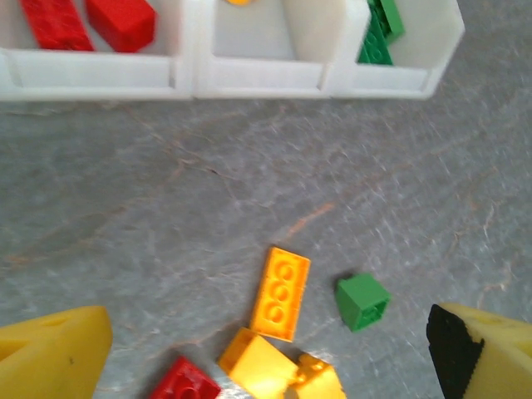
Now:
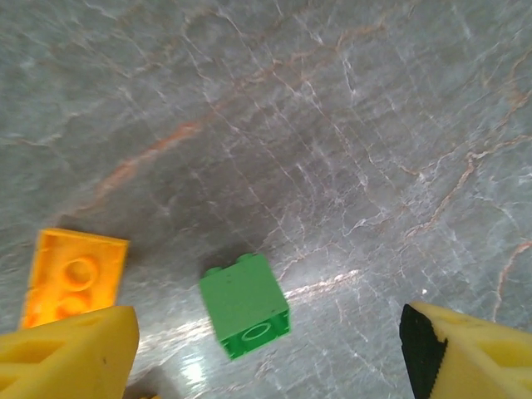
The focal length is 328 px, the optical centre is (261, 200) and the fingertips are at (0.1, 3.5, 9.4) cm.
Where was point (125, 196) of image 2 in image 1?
[300, 236]
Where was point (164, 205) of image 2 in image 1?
[317, 243]
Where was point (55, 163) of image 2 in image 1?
[270, 216]
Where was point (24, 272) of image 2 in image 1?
[252, 272]
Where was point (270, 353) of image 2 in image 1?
[366, 336]
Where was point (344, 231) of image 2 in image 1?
[399, 267]
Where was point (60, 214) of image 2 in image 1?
[271, 243]
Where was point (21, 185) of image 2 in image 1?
[254, 225]
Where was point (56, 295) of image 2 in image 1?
[275, 283]
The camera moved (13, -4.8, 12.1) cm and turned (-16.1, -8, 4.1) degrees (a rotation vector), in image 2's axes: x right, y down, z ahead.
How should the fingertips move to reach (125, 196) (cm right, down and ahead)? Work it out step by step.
Same point in image 1: (300, 236)
Lens distortion: small
With the camera's turn undone = (300, 236) rotated by (16.1, 8, -4.1) degrees = (348, 138)
Parallax in x = 348 - 125 = 223 px
Pixels from centre = 348 - 261 = 87 px
Depth = (focal length × move right - pixels from centre × move ahead) / parallax = (328 × 13 - 87 × 12.1) / 223 = (4264 - 1052.7) / 223 = 3211.3 / 223 = 14.4 cm
Right of the camera = (x - centre x) × depth / focal length = (125 - 261) × 14.4 / 328 = -6.0 cm
Down from the camera = (y - centre y) × depth / focal length = (196 - 200) × 14.4 / 328 = -0.2 cm
From the fingertips = (right, down, depth) - fingertips = (-6.0, -0.2, 14.4) - (0.1, 3.5, 9.4) = (-6.1, -3.7, 5.0) cm
Between the fingers? no
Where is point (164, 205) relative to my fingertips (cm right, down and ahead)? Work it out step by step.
Same point in image 1: (317, 243)
Lens distortion: small
With the camera's turn undone = (317, 243) rotated by (16.1, 8, -4.1) degrees = (366, 144)
Parallax in x = 366 - 164 = 202 px
Pixels from centre = 366 - 261 = 105 px
Depth = (focal length × move right - pixels from centre × move ahead) / parallax = (328 × 13 - 105 × 12.1) / 202 = (4264 - 1270.5) / 202 = 2993.5 / 202 = 14.8 cm
Right of the camera = (x - centre x) × depth / focal length = (164 - 261) × 14.8 / 328 = -4.4 cm
Down from the camera = (y - centre y) × depth / focal length = (205 - 200) × 14.8 / 328 = 0.2 cm
From the fingertips = (right, down, depth) - fingertips = (-4.4, 0.2, 14.8) - (0.1, 3.5, 9.4) = (-4.5, -3.3, 5.4) cm
Between the fingers? no
